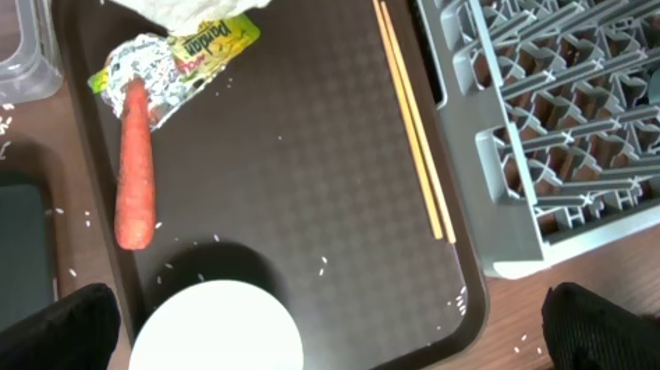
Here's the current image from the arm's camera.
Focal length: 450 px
**Question:** With the gripper at the image centre, which of its sides is less likely to bump the carrot @ (137, 146), right or left?
**Answer:** right

**Question:** To keep the carrot @ (137, 146) in view, which half of the photo should you cover, the left or right?
**Answer:** right

